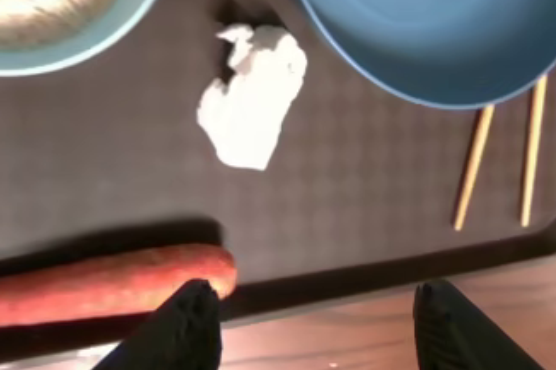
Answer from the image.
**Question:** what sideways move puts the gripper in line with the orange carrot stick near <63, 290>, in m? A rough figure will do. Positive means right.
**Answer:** -0.10

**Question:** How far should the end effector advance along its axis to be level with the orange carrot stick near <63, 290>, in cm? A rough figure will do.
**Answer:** 10

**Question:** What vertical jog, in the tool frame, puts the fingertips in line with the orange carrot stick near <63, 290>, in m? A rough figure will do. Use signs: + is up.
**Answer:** -0.09

